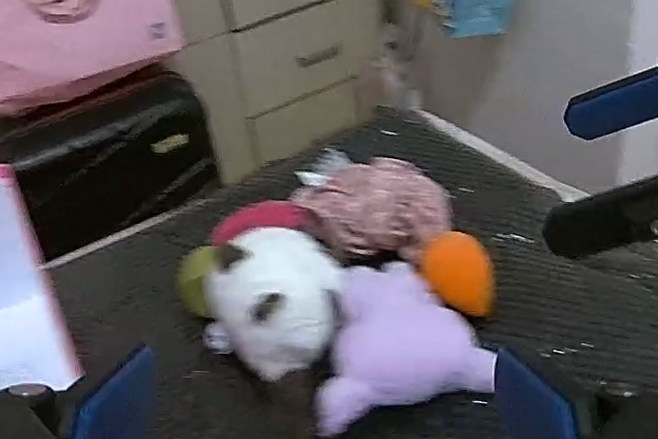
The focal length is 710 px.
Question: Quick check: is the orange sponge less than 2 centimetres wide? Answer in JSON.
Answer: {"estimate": false}

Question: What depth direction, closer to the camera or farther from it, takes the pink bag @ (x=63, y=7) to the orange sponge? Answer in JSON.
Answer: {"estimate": "closer"}

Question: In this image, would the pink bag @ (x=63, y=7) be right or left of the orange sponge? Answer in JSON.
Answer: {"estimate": "left"}

